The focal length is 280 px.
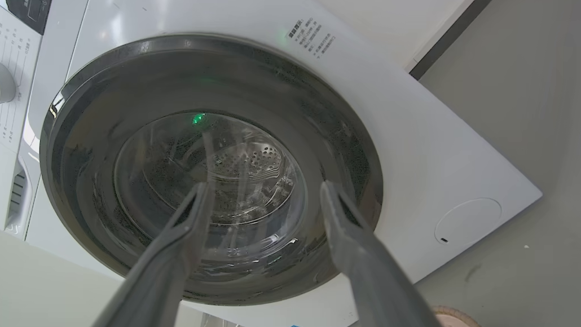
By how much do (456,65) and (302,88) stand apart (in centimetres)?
72.4

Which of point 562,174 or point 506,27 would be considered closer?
point 562,174

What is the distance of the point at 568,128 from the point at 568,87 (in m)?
0.092

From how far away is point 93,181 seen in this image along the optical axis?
0.392m

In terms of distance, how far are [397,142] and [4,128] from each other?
0.585m

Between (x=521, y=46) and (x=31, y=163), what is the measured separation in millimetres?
1027

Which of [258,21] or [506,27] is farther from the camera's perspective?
[506,27]

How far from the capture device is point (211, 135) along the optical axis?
431 millimetres

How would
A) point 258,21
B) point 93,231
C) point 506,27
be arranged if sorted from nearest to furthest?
1. point 258,21
2. point 93,231
3. point 506,27

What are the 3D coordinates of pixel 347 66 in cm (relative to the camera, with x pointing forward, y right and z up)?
(34.7, 6.7, 11.7)

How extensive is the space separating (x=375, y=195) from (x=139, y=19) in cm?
38.2

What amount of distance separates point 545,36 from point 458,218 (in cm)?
48.3

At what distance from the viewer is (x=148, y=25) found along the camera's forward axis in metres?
0.321

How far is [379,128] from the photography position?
0.394m

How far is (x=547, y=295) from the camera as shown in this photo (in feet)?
1.398

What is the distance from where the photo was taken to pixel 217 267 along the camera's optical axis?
0.526 meters

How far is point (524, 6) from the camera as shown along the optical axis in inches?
28.96

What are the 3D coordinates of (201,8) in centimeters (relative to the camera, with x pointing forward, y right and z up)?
(30.6, -9.9, 17.3)

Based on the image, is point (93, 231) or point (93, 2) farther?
point (93, 231)

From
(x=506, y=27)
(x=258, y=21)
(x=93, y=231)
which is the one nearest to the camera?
(x=258, y=21)

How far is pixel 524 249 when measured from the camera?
19.02 inches

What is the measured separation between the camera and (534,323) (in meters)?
0.421

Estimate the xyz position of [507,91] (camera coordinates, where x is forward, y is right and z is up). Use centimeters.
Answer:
(66.5, 48.3, 16.2)
